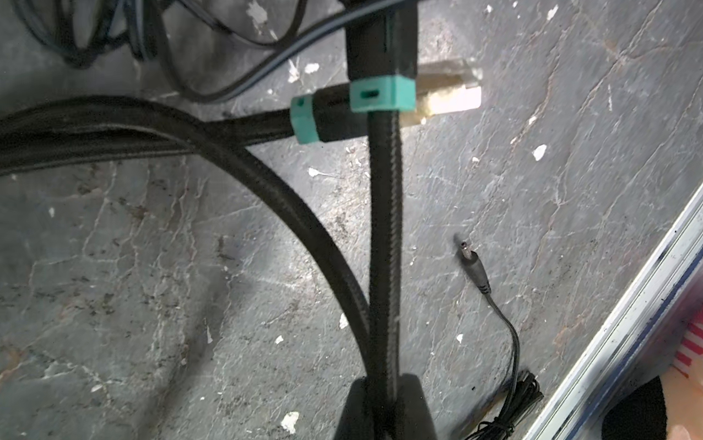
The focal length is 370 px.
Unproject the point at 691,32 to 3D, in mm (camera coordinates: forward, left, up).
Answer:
(167, -174, 89)

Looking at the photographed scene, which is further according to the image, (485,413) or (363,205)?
(485,413)

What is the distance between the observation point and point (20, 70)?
0.301 feet

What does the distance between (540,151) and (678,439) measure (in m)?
0.233

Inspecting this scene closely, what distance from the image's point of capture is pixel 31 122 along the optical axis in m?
0.090

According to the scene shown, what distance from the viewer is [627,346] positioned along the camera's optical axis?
28.4 centimetres

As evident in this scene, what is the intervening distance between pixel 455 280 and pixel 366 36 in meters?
0.136

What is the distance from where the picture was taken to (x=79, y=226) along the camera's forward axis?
4.37 inches

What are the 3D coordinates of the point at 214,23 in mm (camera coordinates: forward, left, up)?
(99, 36, 49)

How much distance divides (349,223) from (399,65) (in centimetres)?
8.4

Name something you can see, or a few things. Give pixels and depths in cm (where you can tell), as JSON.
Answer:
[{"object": "plug", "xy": [383, 53], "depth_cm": 6.2}, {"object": "floor", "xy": [602, 161], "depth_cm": 18.2}, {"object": "cable", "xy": [383, 250]}]

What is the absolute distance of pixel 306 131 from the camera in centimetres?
8.3

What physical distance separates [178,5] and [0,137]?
0.050m

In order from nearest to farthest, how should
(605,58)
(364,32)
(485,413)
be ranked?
(364,32) → (605,58) → (485,413)

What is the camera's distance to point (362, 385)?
89mm

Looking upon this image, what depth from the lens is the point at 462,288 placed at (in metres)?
0.181

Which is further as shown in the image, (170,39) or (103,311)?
(103,311)

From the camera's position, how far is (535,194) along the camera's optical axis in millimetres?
173
